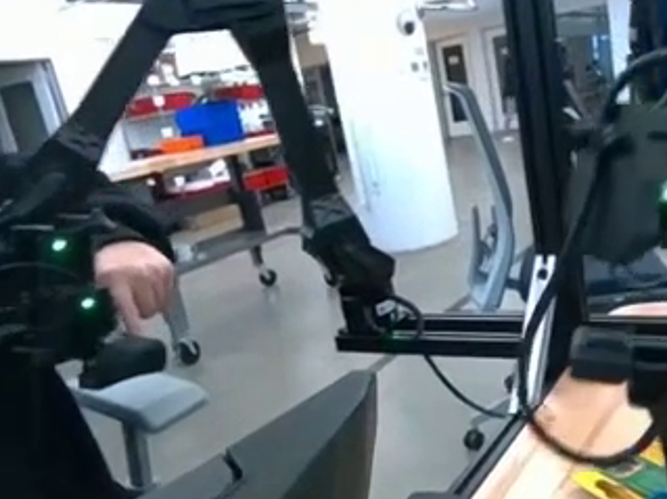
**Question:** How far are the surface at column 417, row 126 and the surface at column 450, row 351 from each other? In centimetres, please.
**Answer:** 378.1 cm

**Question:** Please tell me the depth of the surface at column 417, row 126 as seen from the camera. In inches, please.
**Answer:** 171.8 in

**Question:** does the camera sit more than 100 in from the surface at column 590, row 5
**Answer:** Yes

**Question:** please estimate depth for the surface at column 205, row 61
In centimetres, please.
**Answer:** 534.6 cm

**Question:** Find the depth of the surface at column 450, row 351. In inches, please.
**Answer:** 28.1 in

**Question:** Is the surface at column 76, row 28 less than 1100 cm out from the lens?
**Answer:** Yes

